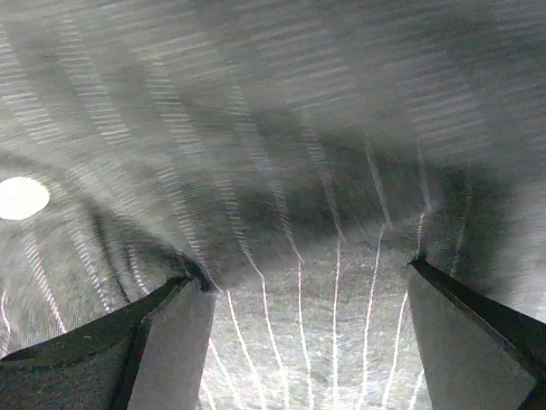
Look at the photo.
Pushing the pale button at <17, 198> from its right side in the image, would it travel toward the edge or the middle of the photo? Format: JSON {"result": "the edge"}
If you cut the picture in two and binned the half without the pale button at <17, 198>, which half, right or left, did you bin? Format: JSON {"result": "right"}
